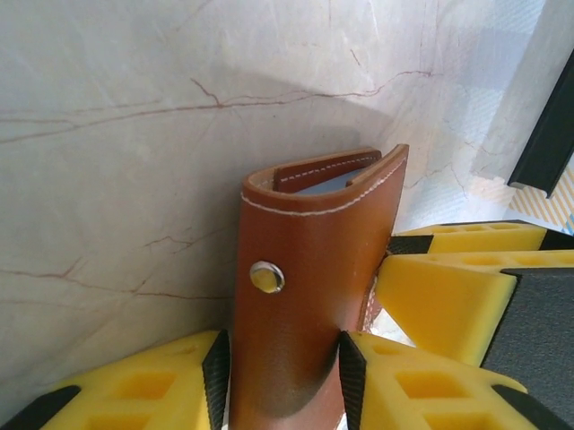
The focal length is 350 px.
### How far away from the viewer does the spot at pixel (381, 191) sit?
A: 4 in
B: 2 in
A

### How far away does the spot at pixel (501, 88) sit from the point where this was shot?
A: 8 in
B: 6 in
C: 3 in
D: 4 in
A

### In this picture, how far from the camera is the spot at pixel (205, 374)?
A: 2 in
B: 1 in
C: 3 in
C

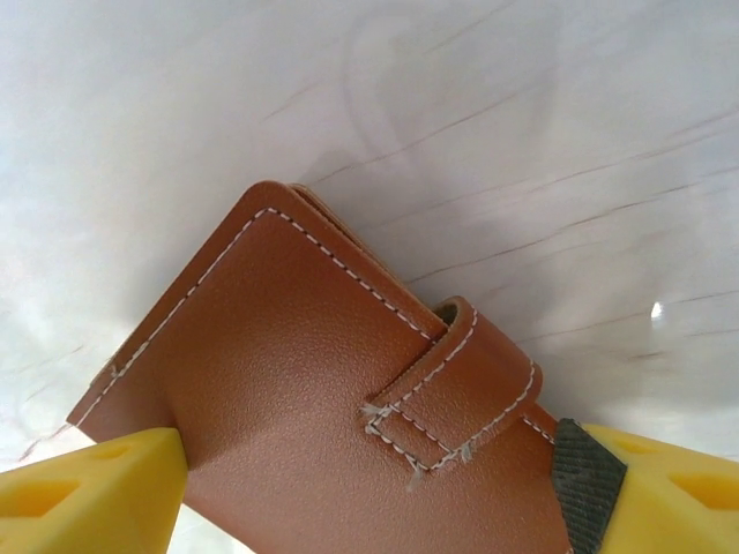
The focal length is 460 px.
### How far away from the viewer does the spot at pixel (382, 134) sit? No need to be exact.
3 in

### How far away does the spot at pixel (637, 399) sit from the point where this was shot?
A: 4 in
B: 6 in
A

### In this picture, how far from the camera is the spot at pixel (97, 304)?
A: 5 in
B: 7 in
A

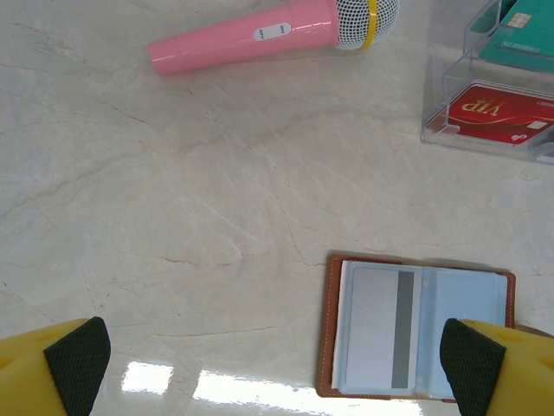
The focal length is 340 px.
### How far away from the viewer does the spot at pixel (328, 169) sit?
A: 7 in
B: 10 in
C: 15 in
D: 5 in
B

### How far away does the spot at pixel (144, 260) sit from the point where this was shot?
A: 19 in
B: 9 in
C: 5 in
B

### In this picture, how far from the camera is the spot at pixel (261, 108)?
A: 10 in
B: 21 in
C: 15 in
A

